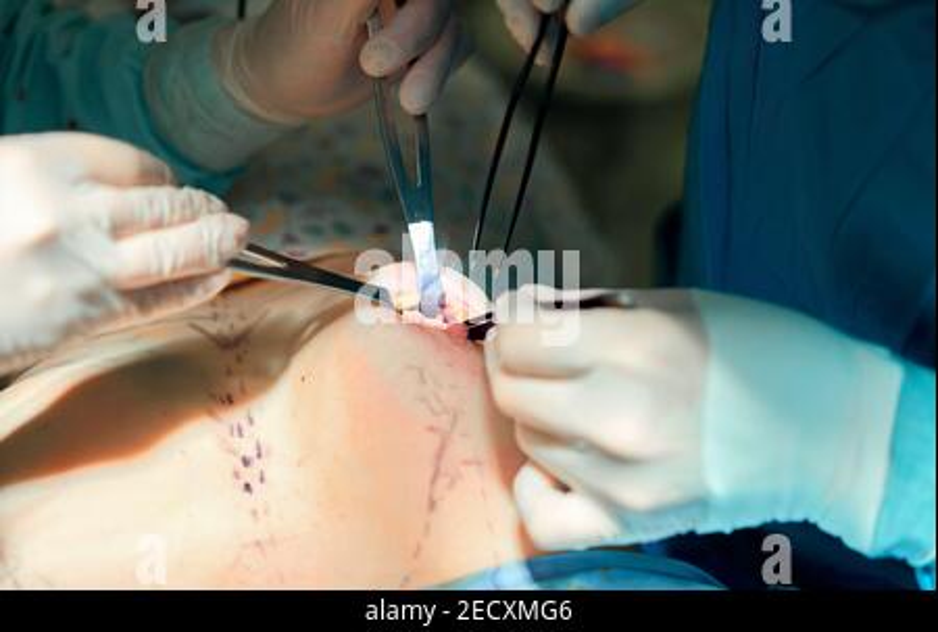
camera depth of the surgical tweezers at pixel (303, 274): 771 millimeters.
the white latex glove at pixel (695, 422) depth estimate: 671 millimeters.
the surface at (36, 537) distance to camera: 754 millimeters.
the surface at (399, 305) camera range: 794 millimeters.
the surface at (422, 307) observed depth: 792 millimeters.
